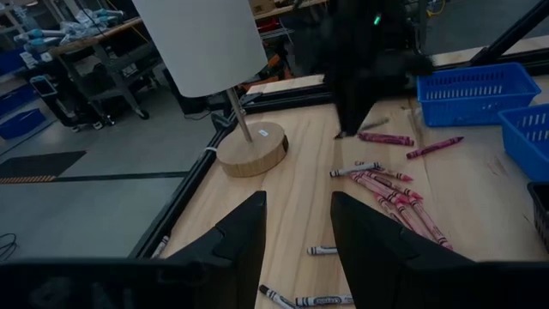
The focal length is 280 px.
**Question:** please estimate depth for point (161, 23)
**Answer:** approximately 1.2 ft

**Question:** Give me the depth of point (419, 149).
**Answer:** approximately 1.4 ft

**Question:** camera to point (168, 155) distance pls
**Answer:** approximately 8.1 ft

